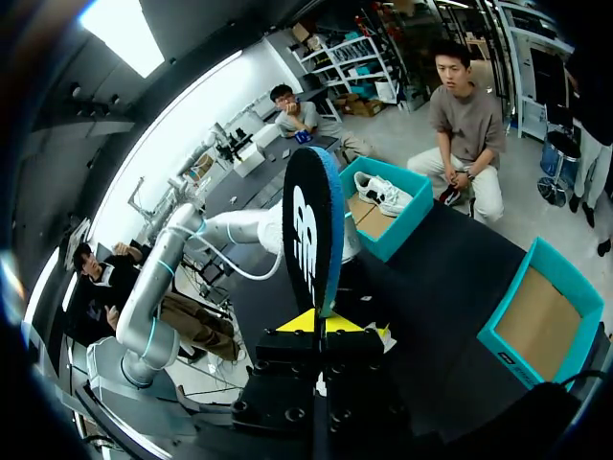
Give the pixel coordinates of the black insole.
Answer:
[311,235]

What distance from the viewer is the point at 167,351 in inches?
12.83

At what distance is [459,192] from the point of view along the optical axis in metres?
1.345

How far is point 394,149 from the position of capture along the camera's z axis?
224.1 centimetres

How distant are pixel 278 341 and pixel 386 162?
2.406 m

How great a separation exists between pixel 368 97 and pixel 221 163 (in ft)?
10.746

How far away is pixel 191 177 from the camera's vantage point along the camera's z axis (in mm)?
3568

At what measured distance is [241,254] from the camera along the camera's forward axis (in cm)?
114.2

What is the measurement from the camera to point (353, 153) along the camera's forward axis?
2.011 meters

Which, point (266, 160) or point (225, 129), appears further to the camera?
point (225, 129)

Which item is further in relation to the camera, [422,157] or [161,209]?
[161,209]

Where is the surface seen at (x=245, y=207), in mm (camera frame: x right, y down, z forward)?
(-584, -218, 1459)

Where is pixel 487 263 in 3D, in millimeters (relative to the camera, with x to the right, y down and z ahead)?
(518, 85, 470)

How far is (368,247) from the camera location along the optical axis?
69.3 centimetres

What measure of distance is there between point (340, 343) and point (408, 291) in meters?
0.570

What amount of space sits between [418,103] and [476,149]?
97.33 inches

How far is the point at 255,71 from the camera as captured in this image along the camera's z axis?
10.393 feet
